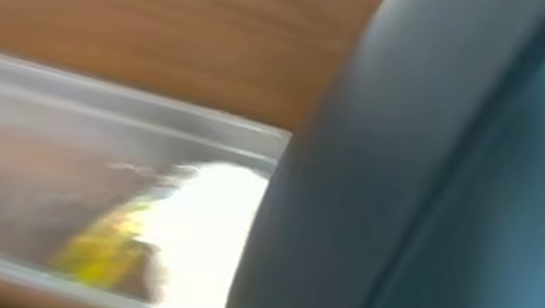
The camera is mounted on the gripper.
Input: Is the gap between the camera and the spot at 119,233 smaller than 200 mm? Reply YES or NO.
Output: NO
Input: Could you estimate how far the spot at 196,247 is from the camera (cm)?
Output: About 38.8 cm from the camera.
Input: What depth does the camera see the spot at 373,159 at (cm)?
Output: Its depth is about 6.2 cm.
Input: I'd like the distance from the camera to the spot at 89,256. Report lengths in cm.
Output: That's 39.0 cm.
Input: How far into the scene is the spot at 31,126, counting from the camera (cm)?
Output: That's 44.2 cm.
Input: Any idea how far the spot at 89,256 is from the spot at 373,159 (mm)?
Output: Straight line: 363 mm.
